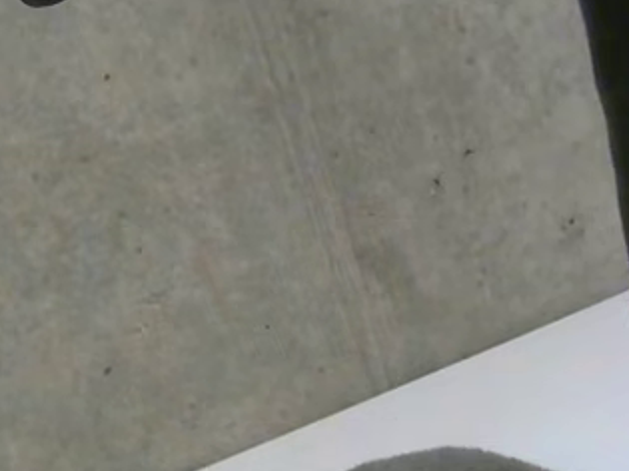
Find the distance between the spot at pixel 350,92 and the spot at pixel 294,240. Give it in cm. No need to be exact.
About 13 centimetres, straight-line.

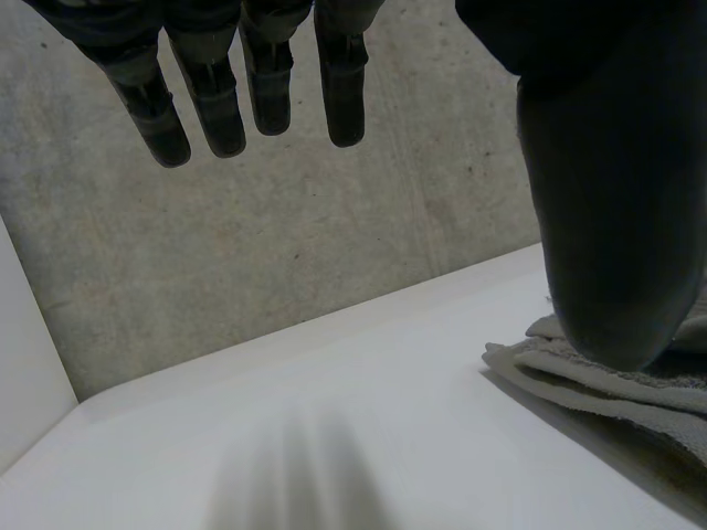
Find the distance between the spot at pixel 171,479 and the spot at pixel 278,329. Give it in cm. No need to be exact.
About 35 centimetres, straight-line.

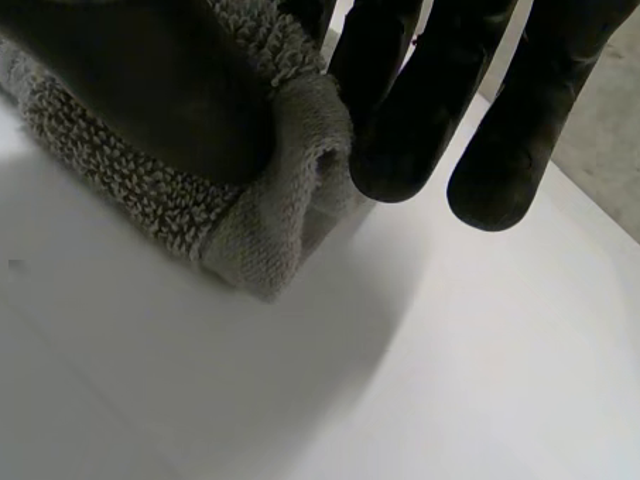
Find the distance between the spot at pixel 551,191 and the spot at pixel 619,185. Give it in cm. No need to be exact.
About 11 centimetres, straight-line.

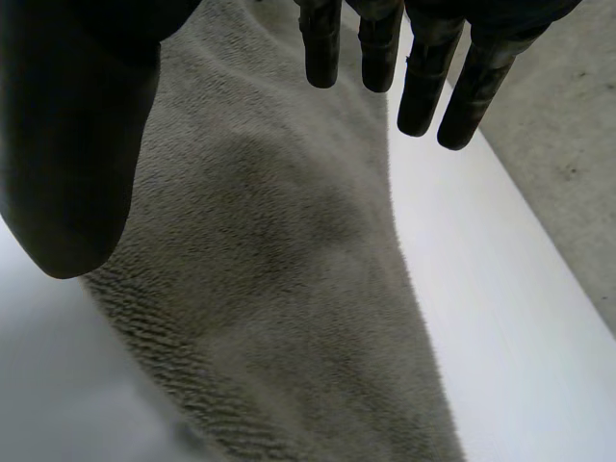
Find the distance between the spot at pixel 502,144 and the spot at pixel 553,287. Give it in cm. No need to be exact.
About 24 centimetres, straight-line.

